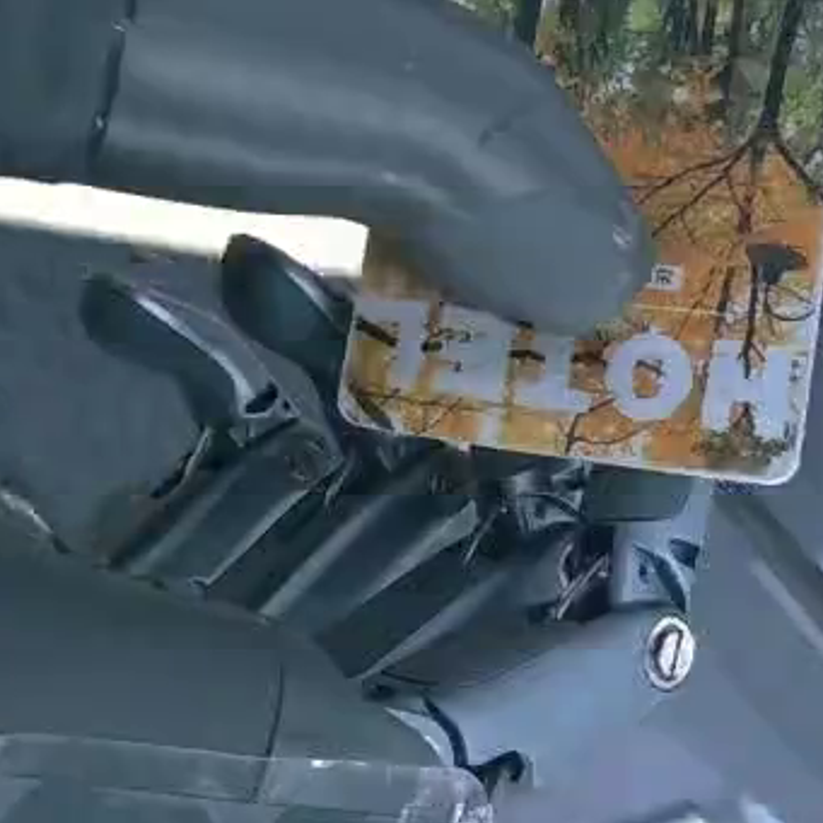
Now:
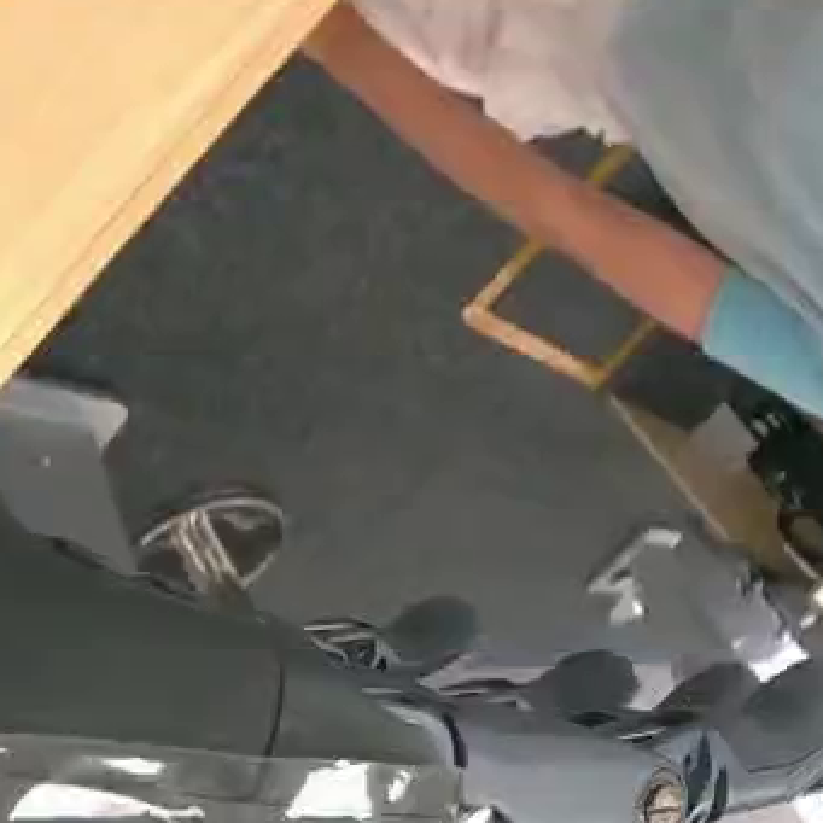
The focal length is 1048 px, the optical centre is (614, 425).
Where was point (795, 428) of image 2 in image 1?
out of view
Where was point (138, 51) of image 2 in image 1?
out of view
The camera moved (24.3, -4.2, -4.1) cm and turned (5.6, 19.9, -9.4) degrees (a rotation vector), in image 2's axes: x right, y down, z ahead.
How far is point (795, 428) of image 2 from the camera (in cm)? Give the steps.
Same point in image 1: out of view, so can't triangulate
Estimated depth ≈ 211.4 cm
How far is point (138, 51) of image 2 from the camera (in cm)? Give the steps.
Same point in image 1: out of view, so can't triangulate
Estimated depth ≈ 53.5 cm
